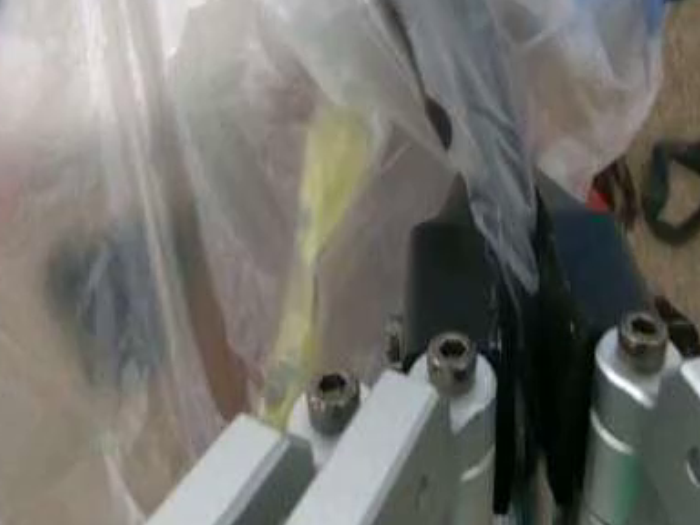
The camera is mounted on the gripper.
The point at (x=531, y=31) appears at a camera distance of 10.9 centimetres.
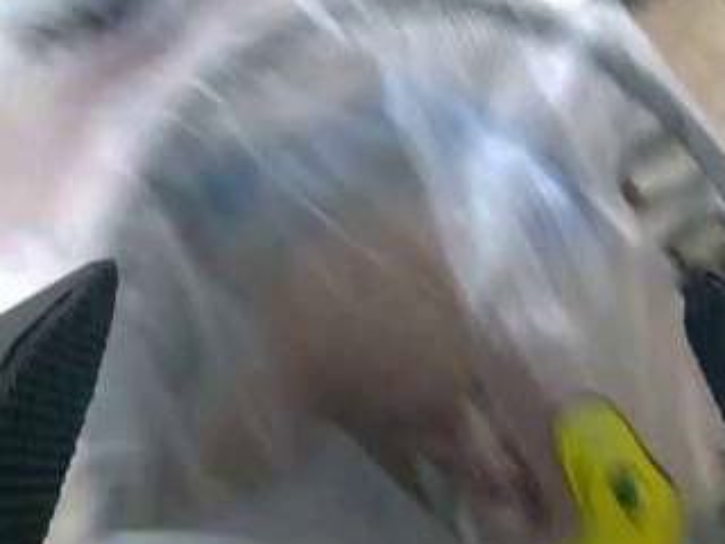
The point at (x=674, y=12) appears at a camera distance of 75.5 centimetres.
